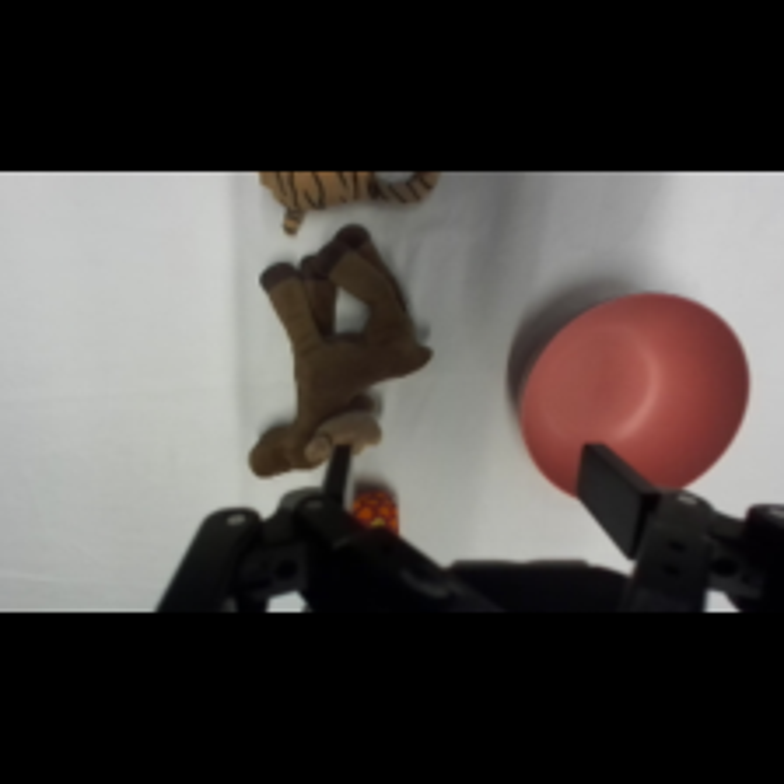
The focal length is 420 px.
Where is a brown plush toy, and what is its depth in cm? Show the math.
Location: (334, 372)
Edges: (274, 270), (358, 447)
Size in pixels = sqrt((358 - 274)^2 + (447 - 270)^2) = 196 px
Real size ≈ 15.9 cm
Distance from the camera = focal length * real size / size in pixels = 420 * 15.9 / 196 = 34.1 cm
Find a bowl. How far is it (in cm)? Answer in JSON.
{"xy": [656, 379], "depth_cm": 37.9}
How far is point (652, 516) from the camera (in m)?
0.10
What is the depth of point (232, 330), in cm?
37.9
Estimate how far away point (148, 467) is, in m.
0.42
